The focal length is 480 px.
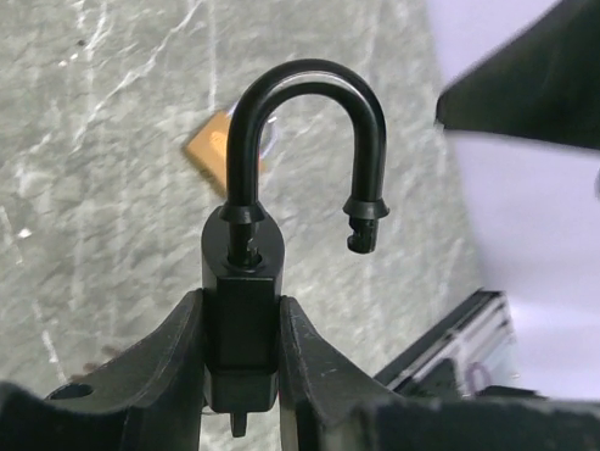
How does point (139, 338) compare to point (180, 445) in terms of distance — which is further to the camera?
point (139, 338)

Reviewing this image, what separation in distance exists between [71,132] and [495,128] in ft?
0.911

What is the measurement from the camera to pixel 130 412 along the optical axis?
0.059 m

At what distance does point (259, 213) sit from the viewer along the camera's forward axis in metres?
0.124

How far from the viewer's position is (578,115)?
0.172 m

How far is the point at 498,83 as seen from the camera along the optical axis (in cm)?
16.0

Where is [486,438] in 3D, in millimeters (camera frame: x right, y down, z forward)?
(13, 14, 32)

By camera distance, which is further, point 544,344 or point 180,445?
point 544,344

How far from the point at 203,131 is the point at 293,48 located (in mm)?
163

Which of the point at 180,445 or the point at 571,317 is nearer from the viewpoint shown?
the point at 180,445

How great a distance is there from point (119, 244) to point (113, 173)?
5.2cm

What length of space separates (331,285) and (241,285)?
38.2cm

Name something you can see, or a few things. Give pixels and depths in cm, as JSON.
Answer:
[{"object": "black padlock", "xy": [242, 280], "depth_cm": 12.5}]

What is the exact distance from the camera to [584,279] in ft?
2.288

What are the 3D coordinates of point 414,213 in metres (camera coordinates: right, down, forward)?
(0.146, -0.014, 0.627)

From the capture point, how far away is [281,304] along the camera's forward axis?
0.438 feet

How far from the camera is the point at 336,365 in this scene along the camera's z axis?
0.090m

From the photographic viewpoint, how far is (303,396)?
0.073 metres
